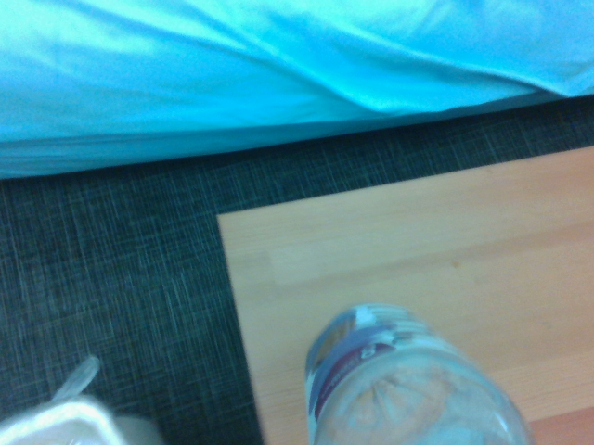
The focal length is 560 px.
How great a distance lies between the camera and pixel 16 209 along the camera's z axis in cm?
94.5

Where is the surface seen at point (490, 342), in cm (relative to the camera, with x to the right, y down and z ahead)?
(16.3, 10.7, 48.1)

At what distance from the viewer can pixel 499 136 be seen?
3.426 feet

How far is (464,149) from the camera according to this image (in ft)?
3.393

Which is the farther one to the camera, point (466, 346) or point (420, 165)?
point (420, 165)

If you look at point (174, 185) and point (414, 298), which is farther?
point (174, 185)

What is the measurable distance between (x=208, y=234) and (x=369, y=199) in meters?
0.507

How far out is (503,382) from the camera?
1.553 ft

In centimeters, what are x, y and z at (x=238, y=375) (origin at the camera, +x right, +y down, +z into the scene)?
(-9.5, 25.5, 90.5)

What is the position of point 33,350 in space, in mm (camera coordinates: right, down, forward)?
(-415, 211, 892)

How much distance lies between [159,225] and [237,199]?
0.455 ft

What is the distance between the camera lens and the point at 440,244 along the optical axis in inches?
19.66

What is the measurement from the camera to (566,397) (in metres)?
0.473

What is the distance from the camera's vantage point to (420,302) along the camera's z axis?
0.486 meters

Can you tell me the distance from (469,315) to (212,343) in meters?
0.529

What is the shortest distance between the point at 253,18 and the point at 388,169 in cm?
52.5

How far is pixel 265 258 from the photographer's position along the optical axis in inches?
19.16

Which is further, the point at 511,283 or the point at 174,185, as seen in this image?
the point at 174,185

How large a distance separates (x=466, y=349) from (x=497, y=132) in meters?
0.668

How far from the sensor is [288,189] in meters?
0.991

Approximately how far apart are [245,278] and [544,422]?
0.899ft
